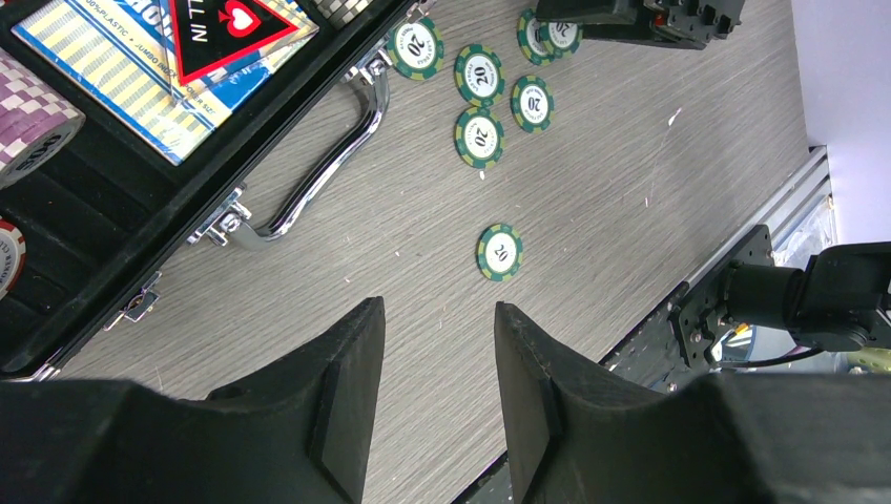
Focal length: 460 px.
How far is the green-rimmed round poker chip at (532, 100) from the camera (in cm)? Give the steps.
Physical span: about 4.0 cm
Opposite edges: (532, 76), (532, 132)
Span in pixels = 132 - 76 = 56 px
Depth = focal length * physical span / span in pixels = 460 * 4.0 / 56 = 32.9 cm
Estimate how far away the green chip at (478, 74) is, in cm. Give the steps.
Physical span: about 4.1 cm
Opposite edges: (472, 44), (486, 108)
Span in pixels = sqrt((486 - 472)^2 + (108 - 44)^2) = 66 px
Depth = focal length * physical span / span in pixels = 460 * 4.1 / 66 = 28.6 cm
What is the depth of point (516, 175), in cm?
32.2
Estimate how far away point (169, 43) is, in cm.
17.5
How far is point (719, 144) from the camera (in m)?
0.469
